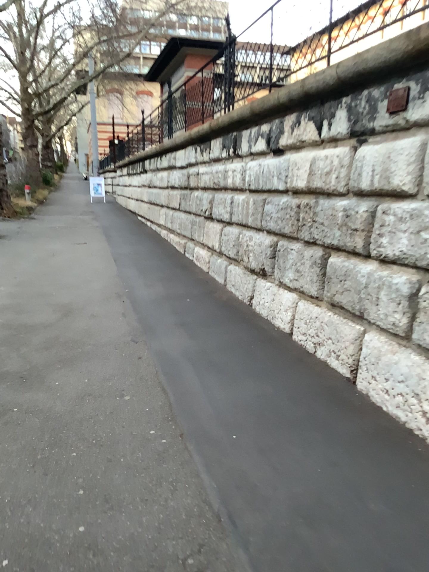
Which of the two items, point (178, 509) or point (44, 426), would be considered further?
point (44, 426)

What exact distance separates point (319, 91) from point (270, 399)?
2603 mm

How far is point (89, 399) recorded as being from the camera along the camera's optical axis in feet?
10.5

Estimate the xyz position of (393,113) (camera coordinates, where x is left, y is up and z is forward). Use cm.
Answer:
(-123, 113, 323)

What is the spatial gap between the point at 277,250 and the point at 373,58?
2071 mm

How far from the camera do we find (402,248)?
3102mm

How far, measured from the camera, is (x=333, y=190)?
155 inches

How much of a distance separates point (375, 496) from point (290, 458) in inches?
18.3

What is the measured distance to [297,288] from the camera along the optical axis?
4.48m

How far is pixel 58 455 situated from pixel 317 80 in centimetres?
347

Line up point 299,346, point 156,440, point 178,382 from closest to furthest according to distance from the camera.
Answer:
1. point 156,440
2. point 178,382
3. point 299,346

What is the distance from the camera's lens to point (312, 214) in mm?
4238

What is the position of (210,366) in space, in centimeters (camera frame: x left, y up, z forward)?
(3, -69, 374)

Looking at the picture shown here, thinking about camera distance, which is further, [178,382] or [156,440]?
[178,382]

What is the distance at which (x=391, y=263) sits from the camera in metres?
3.20

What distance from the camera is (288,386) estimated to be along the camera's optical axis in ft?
11.2

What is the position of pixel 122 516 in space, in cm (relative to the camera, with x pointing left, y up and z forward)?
(40, -104, 209)

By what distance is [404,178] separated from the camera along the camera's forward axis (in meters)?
3.07

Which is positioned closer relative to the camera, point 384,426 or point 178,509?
point 178,509

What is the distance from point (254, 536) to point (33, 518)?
0.98 m

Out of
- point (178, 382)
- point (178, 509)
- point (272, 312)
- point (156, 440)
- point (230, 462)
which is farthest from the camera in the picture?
point (272, 312)

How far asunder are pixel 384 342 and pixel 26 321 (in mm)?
3477

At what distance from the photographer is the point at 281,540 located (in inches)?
76.5
